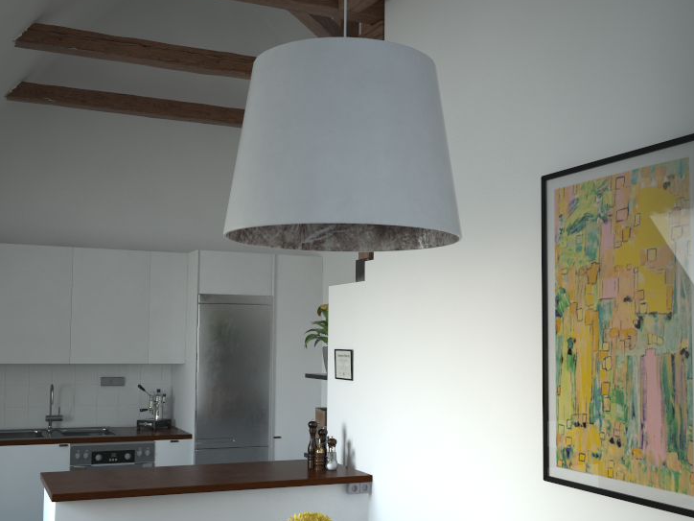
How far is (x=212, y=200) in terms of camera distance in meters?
7.60

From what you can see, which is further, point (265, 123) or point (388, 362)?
point (388, 362)

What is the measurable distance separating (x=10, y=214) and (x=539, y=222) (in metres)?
4.95

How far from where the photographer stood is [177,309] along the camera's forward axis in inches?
273

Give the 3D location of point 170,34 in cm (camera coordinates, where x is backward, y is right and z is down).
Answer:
(-757, -155, -199)

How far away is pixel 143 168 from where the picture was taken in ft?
24.2

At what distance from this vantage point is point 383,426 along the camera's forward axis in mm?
4560

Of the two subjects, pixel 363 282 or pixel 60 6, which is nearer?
pixel 363 282

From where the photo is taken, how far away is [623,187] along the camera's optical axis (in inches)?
115

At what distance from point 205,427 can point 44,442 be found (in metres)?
1.19

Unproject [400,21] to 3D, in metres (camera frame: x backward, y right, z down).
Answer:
(-4.63, 0.29, -1.28)

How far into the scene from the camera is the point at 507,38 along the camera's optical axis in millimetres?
3677

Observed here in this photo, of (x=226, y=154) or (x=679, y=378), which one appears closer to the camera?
(x=679, y=378)

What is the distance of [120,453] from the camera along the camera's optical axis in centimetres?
636

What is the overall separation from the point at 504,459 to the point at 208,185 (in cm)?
473

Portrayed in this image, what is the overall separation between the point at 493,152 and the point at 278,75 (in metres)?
1.63

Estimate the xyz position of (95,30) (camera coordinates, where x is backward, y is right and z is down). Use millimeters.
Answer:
(-7309, -2133, -1948)

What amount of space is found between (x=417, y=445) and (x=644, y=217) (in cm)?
186

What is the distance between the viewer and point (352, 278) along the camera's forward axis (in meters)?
6.60

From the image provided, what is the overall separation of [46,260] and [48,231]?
0.54 metres

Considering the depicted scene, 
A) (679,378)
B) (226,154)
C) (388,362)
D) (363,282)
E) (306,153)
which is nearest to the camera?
(306,153)

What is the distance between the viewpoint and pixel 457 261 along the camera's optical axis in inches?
156

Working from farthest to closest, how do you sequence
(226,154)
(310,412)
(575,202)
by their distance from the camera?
(226,154) > (310,412) > (575,202)
